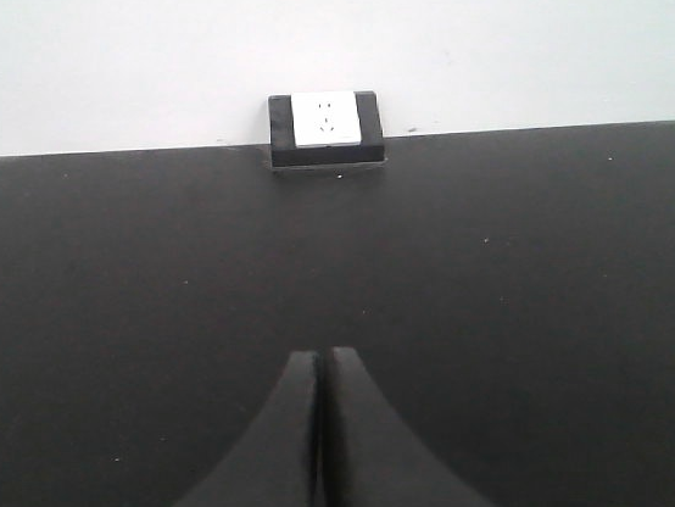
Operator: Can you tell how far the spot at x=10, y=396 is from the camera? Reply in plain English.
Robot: Somewhere near 0.419 m.
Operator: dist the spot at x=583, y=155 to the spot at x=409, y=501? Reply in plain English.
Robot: About 0.786 m, straight-line.
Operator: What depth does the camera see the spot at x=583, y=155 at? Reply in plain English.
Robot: Roughly 0.777 m.
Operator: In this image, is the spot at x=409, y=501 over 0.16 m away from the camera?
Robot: No
